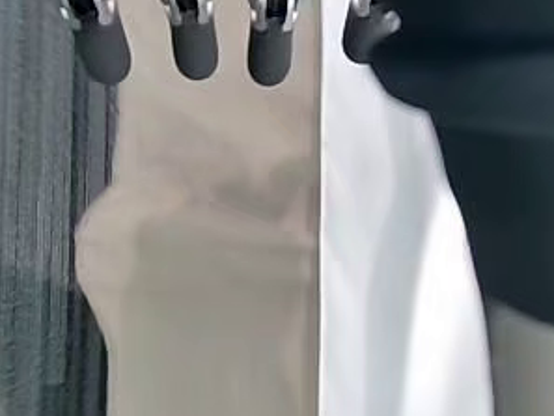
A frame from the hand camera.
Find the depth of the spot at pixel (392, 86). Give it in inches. 2.8 inches
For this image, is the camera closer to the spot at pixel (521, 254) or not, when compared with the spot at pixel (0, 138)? yes
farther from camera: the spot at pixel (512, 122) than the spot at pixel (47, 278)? no
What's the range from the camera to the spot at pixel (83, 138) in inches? 25.9 inches
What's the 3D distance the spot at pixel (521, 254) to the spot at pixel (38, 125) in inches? 25.3 inches
